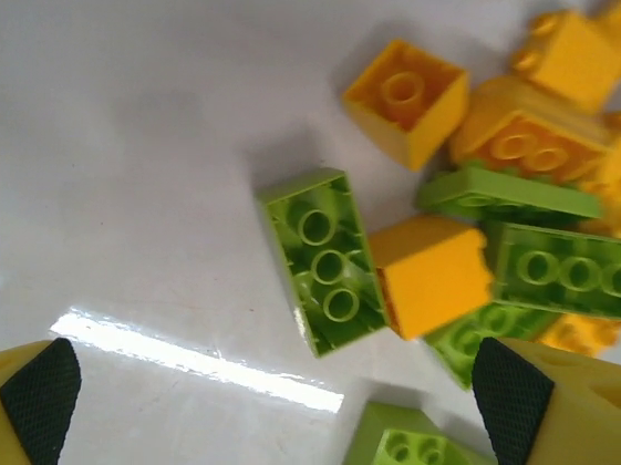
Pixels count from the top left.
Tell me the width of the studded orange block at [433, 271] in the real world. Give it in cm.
Around 4.0 centimetres, I'd say.
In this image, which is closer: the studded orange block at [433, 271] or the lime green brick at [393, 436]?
Going with the studded orange block.
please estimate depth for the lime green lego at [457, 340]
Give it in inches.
It's 7.5 inches away.
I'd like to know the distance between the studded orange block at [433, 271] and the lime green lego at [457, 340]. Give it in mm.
Around 54 millimetres.
